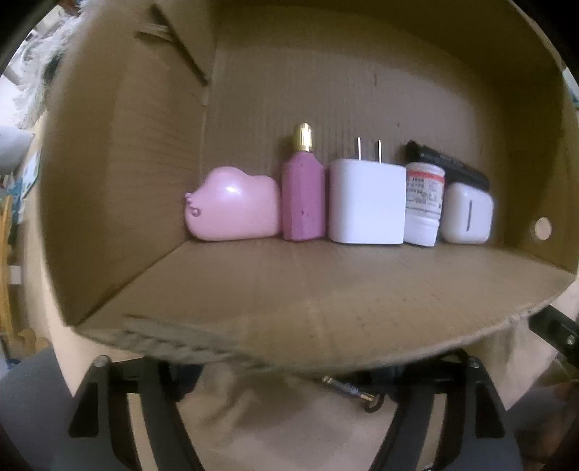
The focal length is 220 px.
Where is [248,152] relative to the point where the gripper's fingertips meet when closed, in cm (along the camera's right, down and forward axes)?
(-2.1, -8.7, -1.6)

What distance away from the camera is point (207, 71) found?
9.6cm

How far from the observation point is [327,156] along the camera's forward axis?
11.7 cm

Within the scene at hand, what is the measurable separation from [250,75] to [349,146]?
0.07 meters

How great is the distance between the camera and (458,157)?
118 mm

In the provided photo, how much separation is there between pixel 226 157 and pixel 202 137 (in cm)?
2.0

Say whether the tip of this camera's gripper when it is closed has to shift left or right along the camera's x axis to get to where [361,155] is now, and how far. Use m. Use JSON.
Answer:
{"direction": "right", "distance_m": 0.043}

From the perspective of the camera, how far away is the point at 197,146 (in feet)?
0.36

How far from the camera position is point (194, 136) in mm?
103

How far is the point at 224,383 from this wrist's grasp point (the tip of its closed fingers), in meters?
0.06

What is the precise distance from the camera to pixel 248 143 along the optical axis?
0.371 feet

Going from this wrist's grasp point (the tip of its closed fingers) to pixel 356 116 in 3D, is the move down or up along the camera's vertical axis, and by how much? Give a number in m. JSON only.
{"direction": "up", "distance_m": 0.112}

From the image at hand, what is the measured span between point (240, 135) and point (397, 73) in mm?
117

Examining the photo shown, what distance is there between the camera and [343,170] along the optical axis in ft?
0.34

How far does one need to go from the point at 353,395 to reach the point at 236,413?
0.253 feet

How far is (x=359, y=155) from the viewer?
0.12 metres

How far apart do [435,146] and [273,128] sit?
4.31 inches

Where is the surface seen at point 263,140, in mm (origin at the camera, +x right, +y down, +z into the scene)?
(-13, -59, 113)

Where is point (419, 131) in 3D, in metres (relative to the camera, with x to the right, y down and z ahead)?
(0.088, -0.076, 0.114)

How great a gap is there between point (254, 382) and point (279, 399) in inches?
0.79

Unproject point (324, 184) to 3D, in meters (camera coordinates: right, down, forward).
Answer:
(0.020, -0.033, 0.114)

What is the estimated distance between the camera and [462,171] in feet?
0.35
